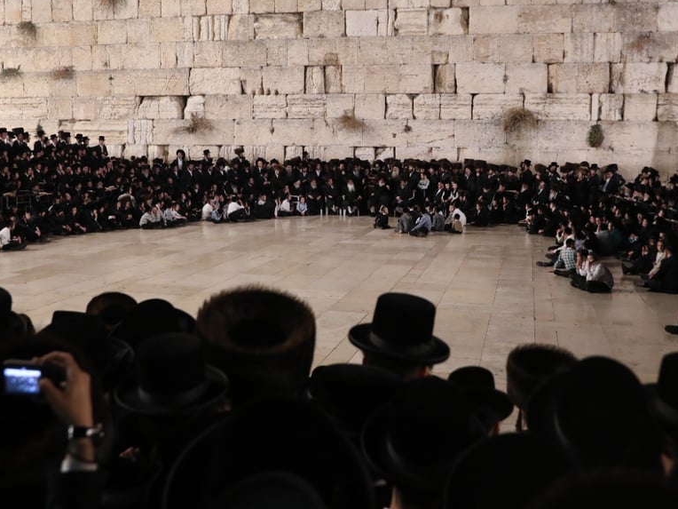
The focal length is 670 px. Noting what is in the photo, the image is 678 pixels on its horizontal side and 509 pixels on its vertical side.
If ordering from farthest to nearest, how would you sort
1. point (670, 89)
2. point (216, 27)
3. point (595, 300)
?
point (216, 27)
point (670, 89)
point (595, 300)

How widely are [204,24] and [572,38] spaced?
9.85m

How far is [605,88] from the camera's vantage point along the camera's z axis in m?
15.8

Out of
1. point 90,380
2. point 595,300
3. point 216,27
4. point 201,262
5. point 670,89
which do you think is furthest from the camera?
point 216,27

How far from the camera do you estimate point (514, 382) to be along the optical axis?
258cm

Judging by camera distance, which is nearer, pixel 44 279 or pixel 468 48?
pixel 44 279

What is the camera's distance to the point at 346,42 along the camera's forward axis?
17.4 meters

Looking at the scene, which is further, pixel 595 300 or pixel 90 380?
pixel 595 300

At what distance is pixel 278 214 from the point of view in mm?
16542

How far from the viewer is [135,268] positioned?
9371 mm

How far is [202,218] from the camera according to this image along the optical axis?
1587cm

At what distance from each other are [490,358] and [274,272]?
13.9ft

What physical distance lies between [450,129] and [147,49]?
8.87 m

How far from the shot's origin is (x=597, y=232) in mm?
10819

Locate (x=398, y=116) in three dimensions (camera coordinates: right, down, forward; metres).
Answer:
(1.56, -3.64, 17.42)

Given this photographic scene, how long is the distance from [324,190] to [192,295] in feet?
30.8

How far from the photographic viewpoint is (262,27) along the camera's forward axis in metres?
18.0

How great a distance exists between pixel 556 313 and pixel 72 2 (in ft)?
57.6

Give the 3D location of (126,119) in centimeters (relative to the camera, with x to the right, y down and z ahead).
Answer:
(-612, -390, 1924)

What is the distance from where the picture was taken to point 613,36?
617 inches

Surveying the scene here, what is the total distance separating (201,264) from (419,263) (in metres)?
3.17

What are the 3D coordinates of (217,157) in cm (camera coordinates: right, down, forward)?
(-333, -268, 1837)

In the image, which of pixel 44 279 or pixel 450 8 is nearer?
pixel 44 279
